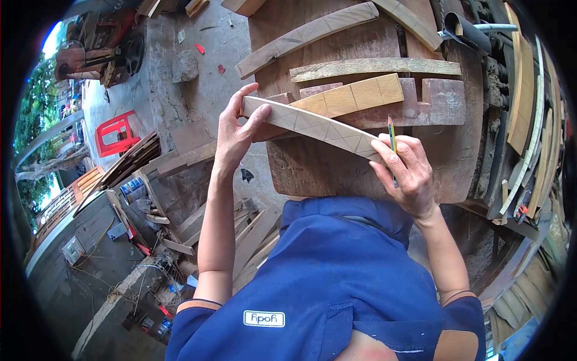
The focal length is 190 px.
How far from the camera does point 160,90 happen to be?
1.134 metres

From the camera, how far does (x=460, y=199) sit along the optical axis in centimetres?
28.9

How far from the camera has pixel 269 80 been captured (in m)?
0.323

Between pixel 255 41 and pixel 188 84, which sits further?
pixel 188 84

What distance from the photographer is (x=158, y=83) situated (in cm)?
110.5

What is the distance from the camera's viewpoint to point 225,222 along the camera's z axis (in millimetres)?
302

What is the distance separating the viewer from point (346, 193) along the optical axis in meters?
0.383

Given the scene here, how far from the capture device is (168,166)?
114.3 cm

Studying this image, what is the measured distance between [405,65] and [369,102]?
10.0 cm

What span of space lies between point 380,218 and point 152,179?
1630 millimetres

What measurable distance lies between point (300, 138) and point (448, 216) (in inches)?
60.29

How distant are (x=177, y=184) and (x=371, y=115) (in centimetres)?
170.3

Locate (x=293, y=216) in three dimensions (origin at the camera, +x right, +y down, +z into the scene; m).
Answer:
(-0.002, 0.072, 0.385)

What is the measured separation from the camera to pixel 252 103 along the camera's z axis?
0.281 metres

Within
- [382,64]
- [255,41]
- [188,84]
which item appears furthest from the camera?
[188,84]

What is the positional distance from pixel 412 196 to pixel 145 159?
63.51 inches

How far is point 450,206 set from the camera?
3.577 ft

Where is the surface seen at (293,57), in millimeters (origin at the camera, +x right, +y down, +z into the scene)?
(0, -232, 288)

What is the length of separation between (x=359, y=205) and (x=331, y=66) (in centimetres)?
25.0

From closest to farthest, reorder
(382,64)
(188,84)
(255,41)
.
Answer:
(382,64) < (255,41) < (188,84)

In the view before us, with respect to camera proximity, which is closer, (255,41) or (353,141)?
(353,141)

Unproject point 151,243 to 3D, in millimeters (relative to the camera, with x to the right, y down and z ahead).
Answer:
(-1002, 434, 961)

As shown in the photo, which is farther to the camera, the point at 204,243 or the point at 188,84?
the point at 188,84
